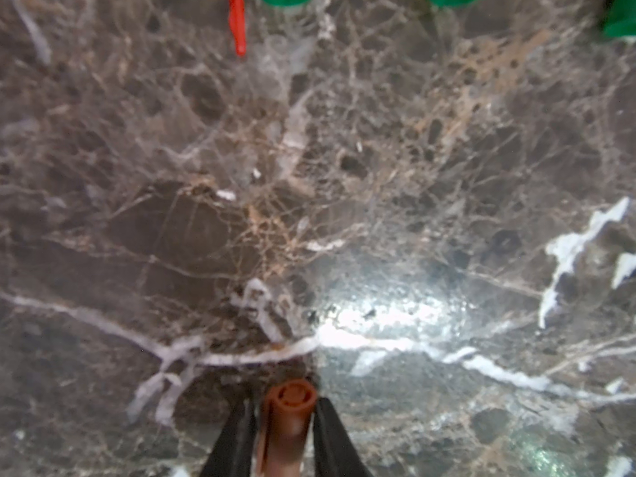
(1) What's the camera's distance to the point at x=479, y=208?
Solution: approx. 93 millimeters
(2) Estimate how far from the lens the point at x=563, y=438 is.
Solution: approx. 134 millimeters
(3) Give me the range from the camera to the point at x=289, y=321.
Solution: approx. 89 millimeters
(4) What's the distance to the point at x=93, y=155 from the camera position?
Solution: approx. 64 millimeters
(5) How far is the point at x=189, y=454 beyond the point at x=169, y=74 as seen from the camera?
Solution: approx. 30 millimeters
